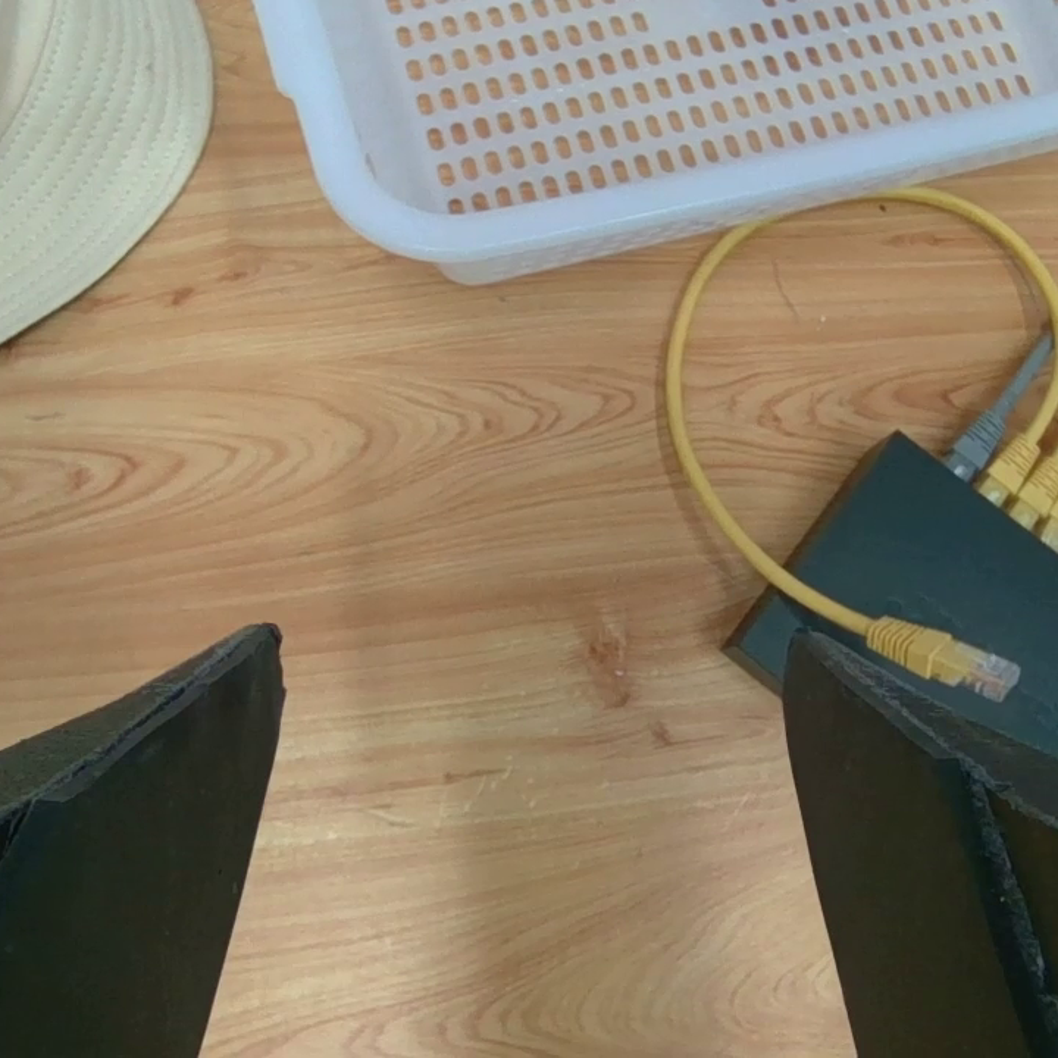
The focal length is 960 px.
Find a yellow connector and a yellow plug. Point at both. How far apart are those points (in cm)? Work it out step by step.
Yellow connector: at (951, 663), depth ≈ 32.1 cm
Yellow plug: at (1048, 475), depth ≈ 35.4 cm
Difference across the image ≈ 8.3 cm
Depth difference = 35.4 − 32.1 = 3.3 cm
Distance = √(difference across the image² + depth difference²) = √(8.3² + 3.3²) = 8.9 cm
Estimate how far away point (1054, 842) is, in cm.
7.3
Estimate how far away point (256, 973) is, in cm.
31.5
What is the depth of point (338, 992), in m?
0.32
